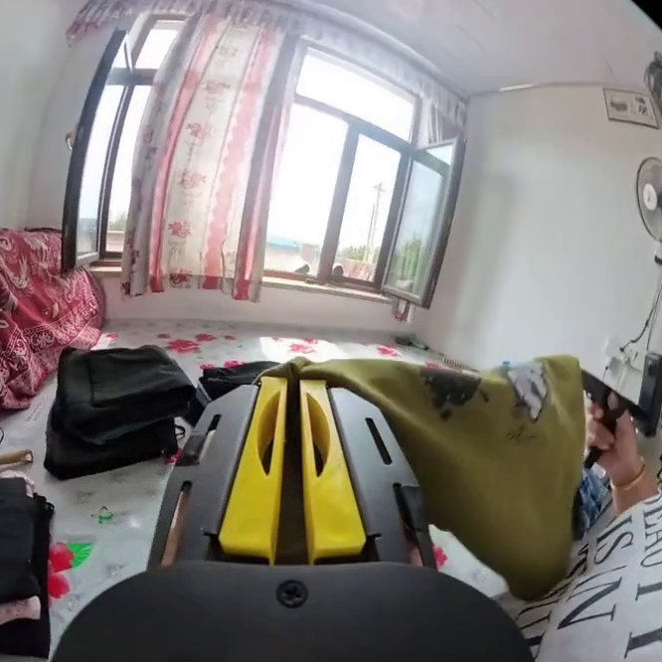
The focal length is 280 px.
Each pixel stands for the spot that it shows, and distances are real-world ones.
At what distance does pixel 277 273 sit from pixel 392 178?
146.0 cm

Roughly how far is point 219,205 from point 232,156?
0.35 meters

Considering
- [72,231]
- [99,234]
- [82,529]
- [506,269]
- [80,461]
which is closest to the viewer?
[82,529]

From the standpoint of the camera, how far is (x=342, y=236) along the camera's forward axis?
2470mm

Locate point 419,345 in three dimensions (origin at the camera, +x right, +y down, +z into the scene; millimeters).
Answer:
(844, 119, 2594)

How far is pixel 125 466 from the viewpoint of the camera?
0.58 m

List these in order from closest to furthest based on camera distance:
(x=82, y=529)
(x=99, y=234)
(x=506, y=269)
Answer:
(x=82, y=529) < (x=99, y=234) < (x=506, y=269)

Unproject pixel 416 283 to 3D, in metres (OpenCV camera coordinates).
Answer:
(0.766, -0.432, 2.453)

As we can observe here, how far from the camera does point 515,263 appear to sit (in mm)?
1968

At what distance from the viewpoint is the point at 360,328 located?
8.159 ft

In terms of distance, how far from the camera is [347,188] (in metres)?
2.33

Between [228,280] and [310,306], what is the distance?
0.69m

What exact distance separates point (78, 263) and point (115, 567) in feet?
5.22

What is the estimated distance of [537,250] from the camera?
182.4cm

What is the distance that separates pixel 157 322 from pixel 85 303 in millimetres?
535

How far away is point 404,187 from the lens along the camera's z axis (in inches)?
98.77

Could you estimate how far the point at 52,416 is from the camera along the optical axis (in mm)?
508

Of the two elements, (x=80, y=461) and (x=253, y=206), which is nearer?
(x=80, y=461)

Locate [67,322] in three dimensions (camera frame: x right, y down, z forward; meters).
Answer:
(-1.344, -0.106, 1.038)

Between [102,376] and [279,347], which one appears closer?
[102,376]

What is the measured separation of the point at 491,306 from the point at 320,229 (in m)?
1.55

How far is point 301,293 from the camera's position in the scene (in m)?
2.19
